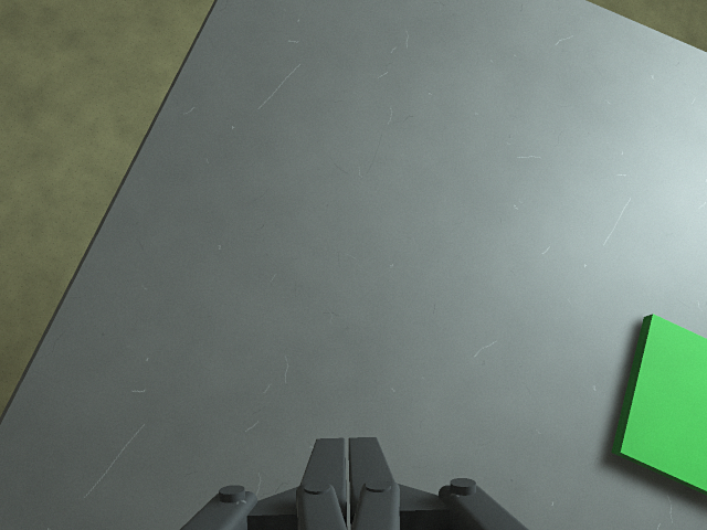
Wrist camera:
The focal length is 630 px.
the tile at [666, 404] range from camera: 0.291 meters
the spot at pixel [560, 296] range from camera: 0.305 meters
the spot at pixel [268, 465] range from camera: 0.256 meters
